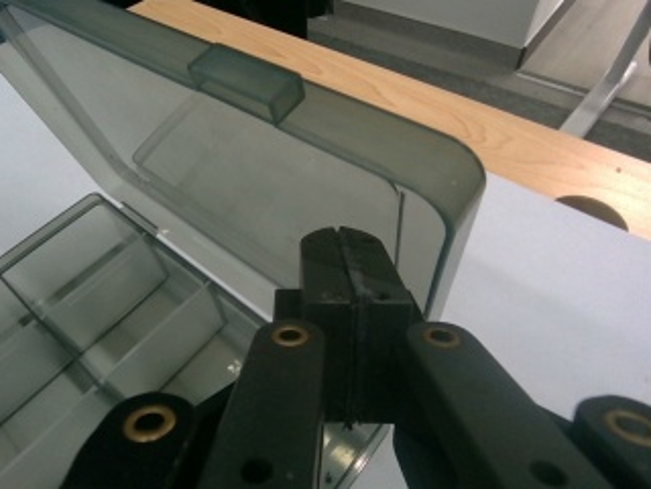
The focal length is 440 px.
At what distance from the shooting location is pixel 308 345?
0.225 feet

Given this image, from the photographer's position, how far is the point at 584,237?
273 mm

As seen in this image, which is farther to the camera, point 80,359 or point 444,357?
point 80,359

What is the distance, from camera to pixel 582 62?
1.555m

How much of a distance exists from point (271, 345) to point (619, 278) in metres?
0.253

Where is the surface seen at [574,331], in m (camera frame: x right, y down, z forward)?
(0.128, 0.045, 0.236)

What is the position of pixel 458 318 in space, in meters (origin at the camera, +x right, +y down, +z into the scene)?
(0.070, 0.039, 0.240)

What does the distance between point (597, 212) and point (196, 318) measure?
27.2 centimetres

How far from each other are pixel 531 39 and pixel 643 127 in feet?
1.492

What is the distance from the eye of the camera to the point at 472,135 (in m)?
0.365

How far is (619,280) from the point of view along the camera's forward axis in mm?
254

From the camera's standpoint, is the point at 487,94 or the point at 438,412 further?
the point at 487,94

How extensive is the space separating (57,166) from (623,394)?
0.379 m

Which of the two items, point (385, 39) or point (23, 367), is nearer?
point (23, 367)

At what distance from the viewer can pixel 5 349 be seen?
0.610 feet

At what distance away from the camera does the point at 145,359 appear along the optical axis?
18.9 centimetres

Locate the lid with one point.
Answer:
(220, 153)

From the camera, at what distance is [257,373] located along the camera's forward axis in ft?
0.203
